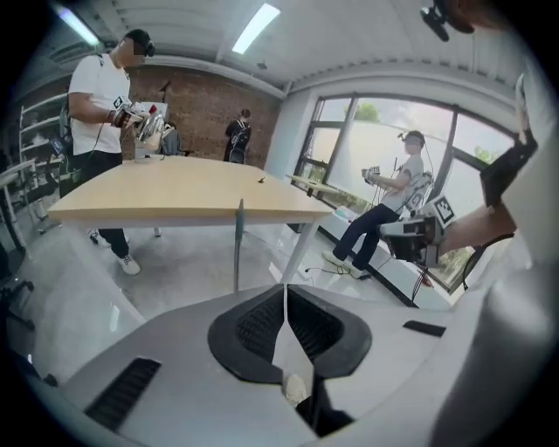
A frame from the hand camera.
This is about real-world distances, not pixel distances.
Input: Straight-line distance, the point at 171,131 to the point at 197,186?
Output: about 7.4 feet
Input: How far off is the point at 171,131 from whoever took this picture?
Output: about 4.8 feet
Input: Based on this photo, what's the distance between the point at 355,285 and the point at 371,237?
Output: about 1.8 feet
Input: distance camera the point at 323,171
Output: about 8.2 feet
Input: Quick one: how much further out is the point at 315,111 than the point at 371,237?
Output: about 3.7 feet
